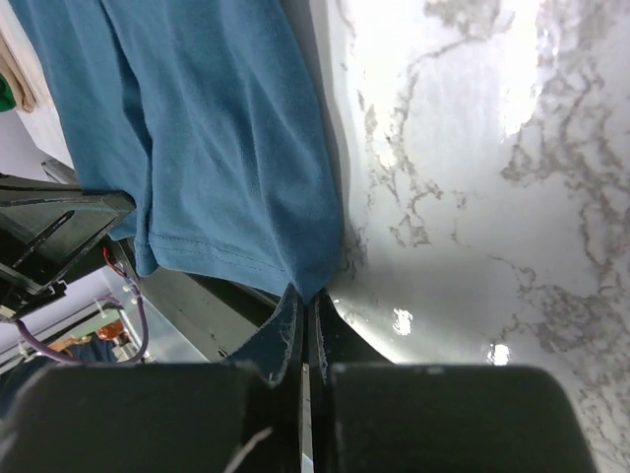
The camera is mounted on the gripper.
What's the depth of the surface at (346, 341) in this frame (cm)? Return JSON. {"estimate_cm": 8.9}
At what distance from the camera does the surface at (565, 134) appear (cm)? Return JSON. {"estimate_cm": 6.4}
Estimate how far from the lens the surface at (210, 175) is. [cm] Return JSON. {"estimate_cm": 15.8}
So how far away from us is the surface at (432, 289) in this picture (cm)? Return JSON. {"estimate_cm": 10.6}
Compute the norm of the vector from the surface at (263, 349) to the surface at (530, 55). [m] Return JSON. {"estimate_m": 0.075}
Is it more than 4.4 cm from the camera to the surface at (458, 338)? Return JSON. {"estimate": true}
